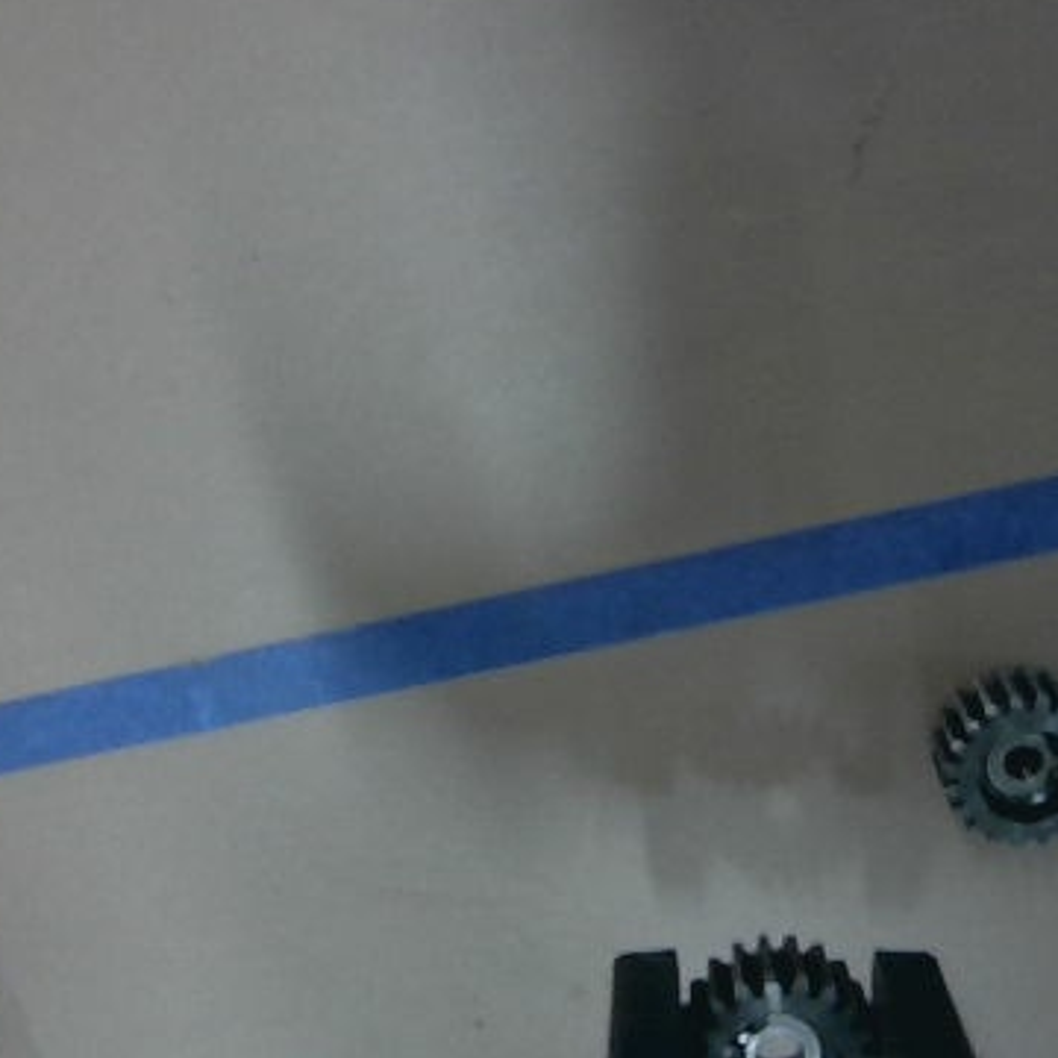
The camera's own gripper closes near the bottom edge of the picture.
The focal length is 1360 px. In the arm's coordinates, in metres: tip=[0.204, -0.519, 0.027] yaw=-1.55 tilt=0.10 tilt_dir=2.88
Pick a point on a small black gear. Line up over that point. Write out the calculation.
Small black gear: at (1024, 756)
Where the gripper would land: (774, 1037)
Error right in the image ~ 0.034 m
Error up in the image ~ 0.025 m
Image right, in the arm's axes = (cos(yaw), sin(yaw)) = (cos(-1.55), sin(-1.55)) = (0.021, -1.000)
Image up, in the arm's axes = (-sin(yaw), cos(yaw)) = (1.000, 0.021)
Move = error right * image right + error up * image up = 0.034 * (0.021, -1.000) + 0.025 * (1.000, 0.021) = (0.026, -0.033) m
Target = tip + move = (0.204, -0.519) + (0.026, -0.033) = (0.230, -0.552) m
Length of the move = sqrt(0.026**2 + (-0.033)**2) = 0.042 m
Lined up already (within 0.02 m)? 0.042 >= 0.02, so no
